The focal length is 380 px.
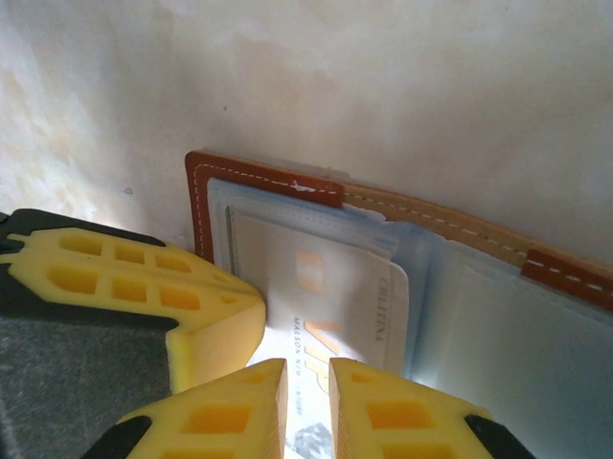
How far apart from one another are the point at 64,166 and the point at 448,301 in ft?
0.609

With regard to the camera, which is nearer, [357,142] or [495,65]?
[495,65]

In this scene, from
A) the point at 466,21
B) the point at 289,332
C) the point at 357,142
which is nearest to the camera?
the point at 466,21

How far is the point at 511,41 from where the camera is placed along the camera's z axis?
6.5 centimetres

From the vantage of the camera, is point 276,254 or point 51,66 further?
point 51,66

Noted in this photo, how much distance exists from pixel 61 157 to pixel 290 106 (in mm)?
143

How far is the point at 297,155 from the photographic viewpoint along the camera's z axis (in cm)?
10.1

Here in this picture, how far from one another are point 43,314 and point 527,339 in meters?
0.095

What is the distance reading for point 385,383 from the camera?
0.075m

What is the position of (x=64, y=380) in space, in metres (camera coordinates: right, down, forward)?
(-0.047, 0.028, 0.072)

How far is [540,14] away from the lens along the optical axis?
0.062 m

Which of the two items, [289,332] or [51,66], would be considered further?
[51,66]

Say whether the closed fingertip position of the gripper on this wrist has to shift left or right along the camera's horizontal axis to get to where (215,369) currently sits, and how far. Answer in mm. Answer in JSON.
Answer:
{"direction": "left", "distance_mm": 23}

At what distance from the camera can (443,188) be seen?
82 millimetres

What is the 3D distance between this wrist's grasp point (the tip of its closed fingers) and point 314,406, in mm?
34

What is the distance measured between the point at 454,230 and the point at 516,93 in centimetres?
2.9

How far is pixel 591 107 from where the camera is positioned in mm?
62

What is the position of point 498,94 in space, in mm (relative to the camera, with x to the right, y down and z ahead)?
(36, -26, 69)

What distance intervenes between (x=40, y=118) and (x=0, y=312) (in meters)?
0.153

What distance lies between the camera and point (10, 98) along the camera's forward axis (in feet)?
0.624

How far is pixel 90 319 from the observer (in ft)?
0.237

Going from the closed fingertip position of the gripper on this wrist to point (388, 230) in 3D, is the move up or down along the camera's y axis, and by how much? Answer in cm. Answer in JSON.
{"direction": "up", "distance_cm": 3.6}

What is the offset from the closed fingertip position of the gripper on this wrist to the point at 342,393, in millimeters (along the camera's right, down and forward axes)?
(6, -5, -22)

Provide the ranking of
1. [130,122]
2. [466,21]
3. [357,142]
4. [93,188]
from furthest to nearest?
[93,188] > [130,122] > [357,142] > [466,21]

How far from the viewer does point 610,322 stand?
6.9 centimetres

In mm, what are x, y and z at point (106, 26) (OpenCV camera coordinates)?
(-67, -70, 126)

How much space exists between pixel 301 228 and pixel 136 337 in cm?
4.7
